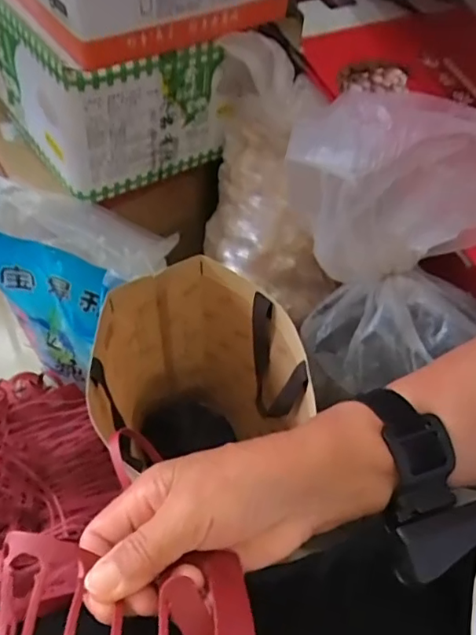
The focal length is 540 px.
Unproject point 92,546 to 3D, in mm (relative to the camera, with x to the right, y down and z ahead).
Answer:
(-78, 123, 280)

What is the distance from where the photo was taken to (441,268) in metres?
0.652

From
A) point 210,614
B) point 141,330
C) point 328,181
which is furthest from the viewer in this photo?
point 141,330

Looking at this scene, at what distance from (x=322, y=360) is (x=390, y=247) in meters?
0.150

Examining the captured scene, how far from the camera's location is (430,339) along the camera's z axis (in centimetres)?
61.7

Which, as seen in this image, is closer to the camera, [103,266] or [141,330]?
[141,330]

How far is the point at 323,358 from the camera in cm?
65.1

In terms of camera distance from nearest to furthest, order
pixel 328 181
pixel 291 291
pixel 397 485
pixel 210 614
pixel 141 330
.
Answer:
pixel 210 614 < pixel 397 485 < pixel 328 181 < pixel 141 330 < pixel 291 291

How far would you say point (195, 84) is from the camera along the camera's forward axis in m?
0.763

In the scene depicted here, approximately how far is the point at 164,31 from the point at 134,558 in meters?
0.631

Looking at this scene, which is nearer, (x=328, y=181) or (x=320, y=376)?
(x=328, y=181)

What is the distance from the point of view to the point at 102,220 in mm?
783

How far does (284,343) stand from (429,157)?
9.11 inches

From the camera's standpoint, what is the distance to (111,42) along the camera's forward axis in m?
0.653

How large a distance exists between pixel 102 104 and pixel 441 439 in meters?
0.584

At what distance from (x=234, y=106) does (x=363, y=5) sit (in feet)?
0.821

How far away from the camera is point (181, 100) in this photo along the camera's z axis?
767 millimetres

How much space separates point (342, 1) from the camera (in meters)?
0.819

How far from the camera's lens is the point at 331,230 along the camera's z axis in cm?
59.1

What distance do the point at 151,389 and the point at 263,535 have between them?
524 mm

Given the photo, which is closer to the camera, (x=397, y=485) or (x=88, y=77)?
(x=397, y=485)

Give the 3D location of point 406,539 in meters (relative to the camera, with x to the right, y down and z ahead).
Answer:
(0.090, 0.119, 0.284)

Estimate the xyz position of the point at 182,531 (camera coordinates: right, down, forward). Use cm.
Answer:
(-2.7, 10.6, 26.0)
